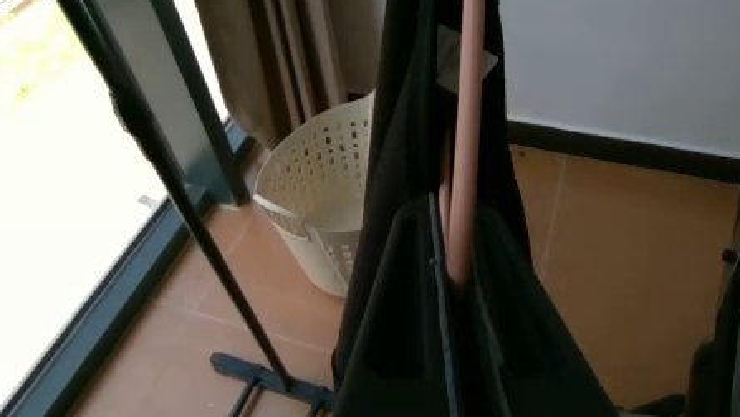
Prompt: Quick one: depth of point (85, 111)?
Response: about 1.39 meters

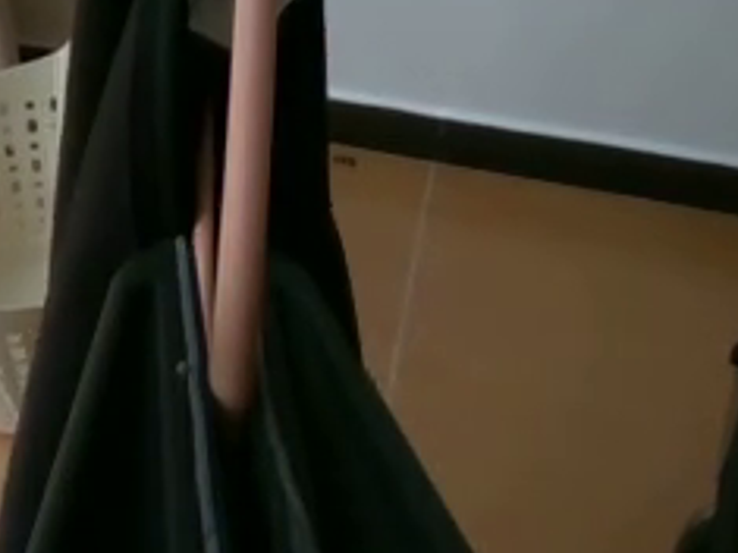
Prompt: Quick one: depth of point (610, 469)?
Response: about 1.41 meters

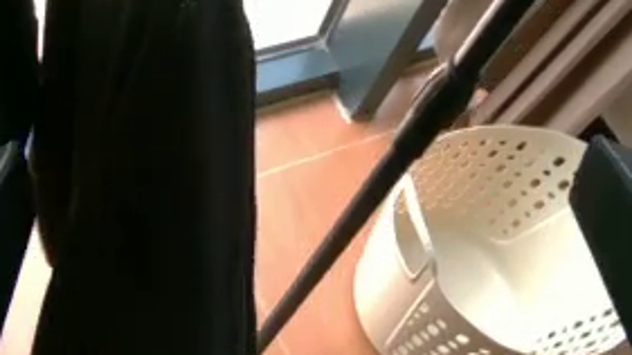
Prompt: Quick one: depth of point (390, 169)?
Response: about 0.58 meters

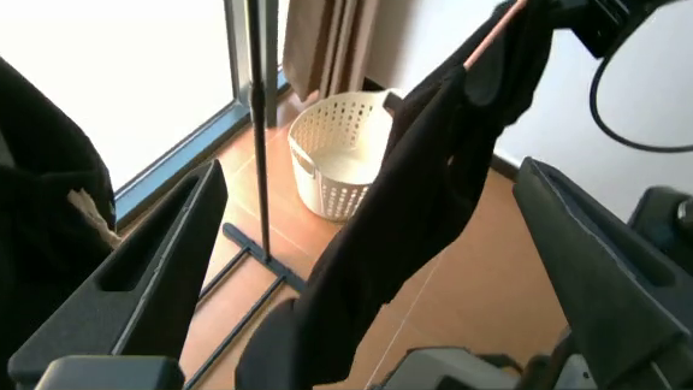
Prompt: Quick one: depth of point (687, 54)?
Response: about 1.10 meters

